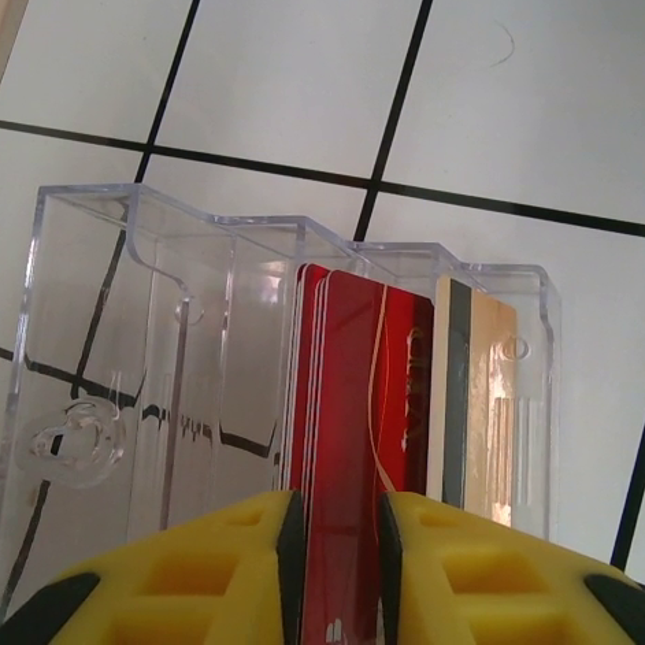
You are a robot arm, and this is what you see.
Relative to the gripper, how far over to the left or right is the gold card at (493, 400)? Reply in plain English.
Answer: Probably 1.6 inches right.
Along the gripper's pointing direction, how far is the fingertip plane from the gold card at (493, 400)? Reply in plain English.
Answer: Approximately 2.0 inches.
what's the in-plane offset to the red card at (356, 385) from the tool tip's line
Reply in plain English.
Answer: Correction is 0.1 inches right and 0.4 inches up.
